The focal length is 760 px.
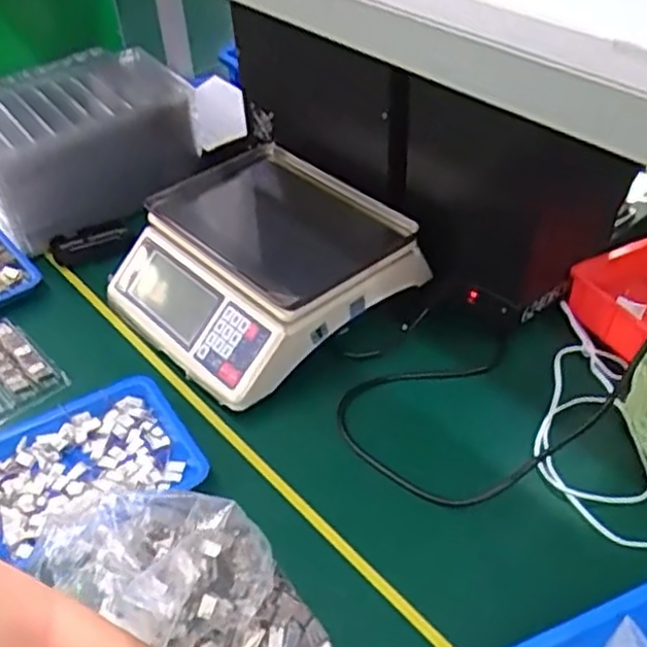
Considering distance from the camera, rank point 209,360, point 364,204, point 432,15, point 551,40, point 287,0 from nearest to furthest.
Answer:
point 551,40 < point 432,15 < point 287,0 < point 209,360 < point 364,204

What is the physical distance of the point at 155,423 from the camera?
806 millimetres

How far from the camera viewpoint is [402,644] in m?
0.62

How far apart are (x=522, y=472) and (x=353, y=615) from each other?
0.699ft

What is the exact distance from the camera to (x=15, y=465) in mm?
768

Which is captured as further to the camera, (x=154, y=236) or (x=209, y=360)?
(x=154, y=236)

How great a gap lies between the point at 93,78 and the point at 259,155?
0.31 meters

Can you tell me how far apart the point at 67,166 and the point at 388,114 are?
1.556ft

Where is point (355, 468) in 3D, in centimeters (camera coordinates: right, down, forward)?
(3.3, 14.7, 76.3)

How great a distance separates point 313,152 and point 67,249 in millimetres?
365

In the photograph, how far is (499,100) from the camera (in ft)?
1.37

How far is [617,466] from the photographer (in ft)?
2.46

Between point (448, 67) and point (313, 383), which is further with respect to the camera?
point (313, 383)

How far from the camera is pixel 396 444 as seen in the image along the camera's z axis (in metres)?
0.78

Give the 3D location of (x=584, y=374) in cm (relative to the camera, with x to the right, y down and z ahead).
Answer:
(28.4, 5.7, 84.1)

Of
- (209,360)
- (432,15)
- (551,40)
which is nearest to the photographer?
(551,40)

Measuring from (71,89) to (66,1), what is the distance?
0.52m

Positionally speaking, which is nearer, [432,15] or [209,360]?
[432,15]

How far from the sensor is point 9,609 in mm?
355

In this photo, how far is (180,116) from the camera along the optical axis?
3.700 ft

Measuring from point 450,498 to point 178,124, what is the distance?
27.33 inches

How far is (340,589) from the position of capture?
664 mm

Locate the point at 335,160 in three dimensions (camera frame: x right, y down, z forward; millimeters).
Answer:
(14, -203, 980)
